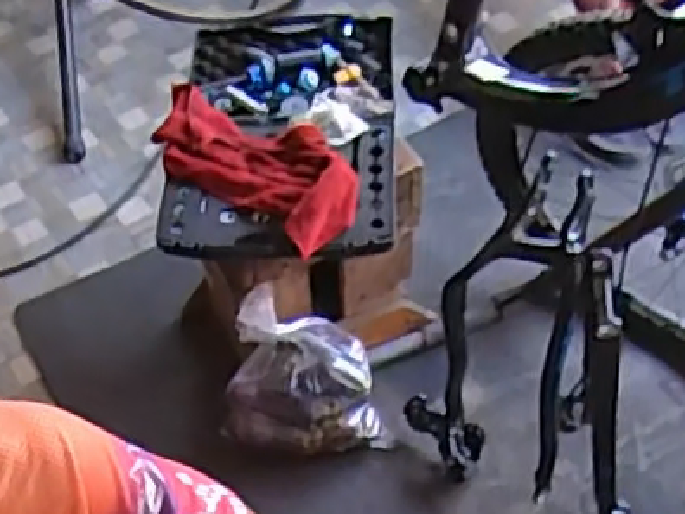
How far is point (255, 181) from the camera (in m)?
1.427
